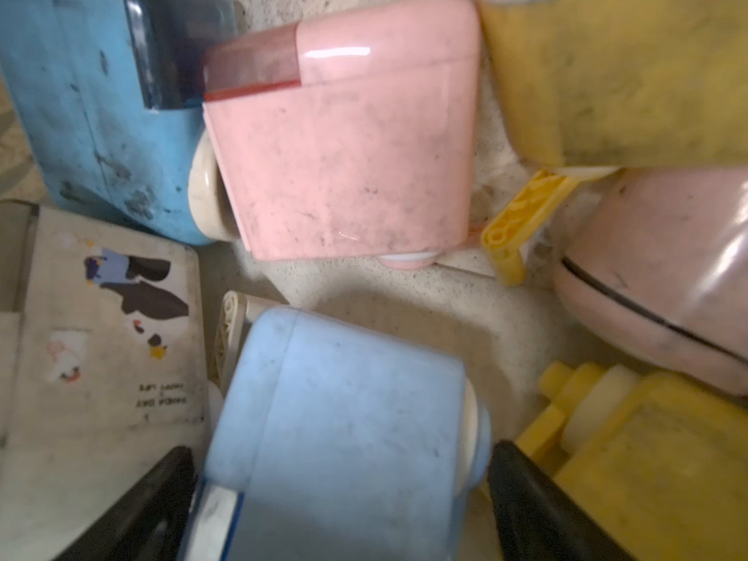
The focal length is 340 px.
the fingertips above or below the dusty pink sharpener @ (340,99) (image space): below
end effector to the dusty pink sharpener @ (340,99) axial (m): 0.04
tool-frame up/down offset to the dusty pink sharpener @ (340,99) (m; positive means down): -0.09
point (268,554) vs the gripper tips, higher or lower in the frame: lower
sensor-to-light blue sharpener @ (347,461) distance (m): 0.08
